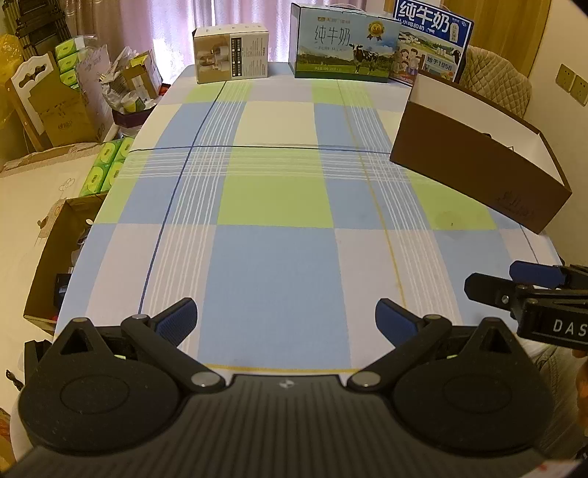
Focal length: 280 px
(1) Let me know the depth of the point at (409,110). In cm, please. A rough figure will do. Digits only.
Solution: 35
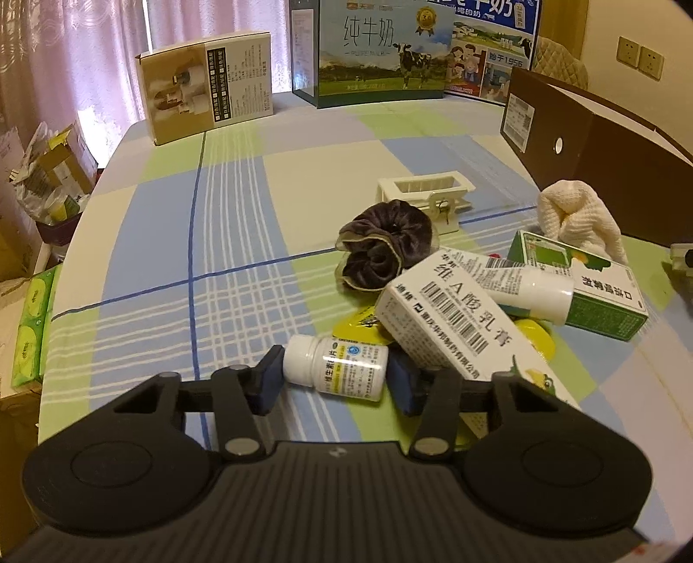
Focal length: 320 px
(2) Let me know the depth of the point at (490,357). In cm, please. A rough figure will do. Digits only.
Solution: 12
